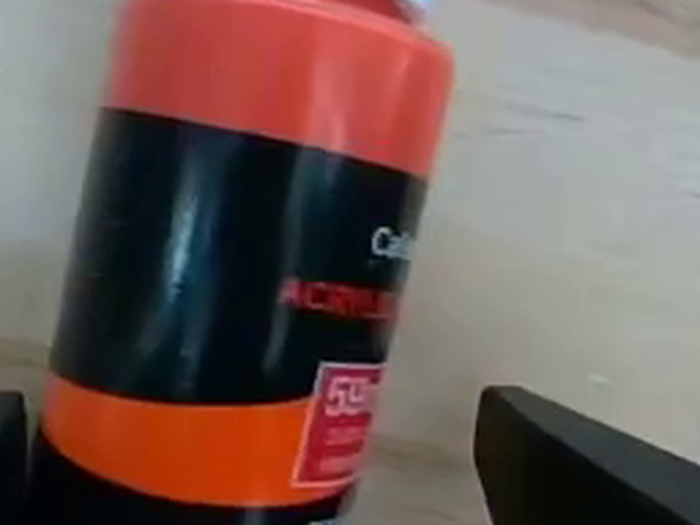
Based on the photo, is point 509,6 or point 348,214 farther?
point 509,6

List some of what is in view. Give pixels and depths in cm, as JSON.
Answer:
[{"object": "red paint bottle", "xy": [236, 348], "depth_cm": 8.2}]

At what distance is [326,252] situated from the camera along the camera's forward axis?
8.4cm

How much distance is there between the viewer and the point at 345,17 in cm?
8.3

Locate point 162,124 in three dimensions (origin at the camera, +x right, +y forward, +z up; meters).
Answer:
(-0.017, 0.082, 0.013)

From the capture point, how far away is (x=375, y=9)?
0.283 feet

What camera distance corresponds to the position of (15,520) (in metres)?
0.095

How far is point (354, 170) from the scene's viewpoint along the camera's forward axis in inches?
3.31

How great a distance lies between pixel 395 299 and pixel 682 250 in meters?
0.048

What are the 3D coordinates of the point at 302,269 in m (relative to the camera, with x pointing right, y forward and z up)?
(-0.005, 0.083, -0.001)

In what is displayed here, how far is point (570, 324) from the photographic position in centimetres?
12.0

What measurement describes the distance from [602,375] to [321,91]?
0.200ft

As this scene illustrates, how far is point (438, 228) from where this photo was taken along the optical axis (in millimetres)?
115

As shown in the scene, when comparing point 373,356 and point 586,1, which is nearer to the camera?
point 373,356

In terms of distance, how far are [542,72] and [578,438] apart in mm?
45

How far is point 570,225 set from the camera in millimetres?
119

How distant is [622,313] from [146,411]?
67 mm
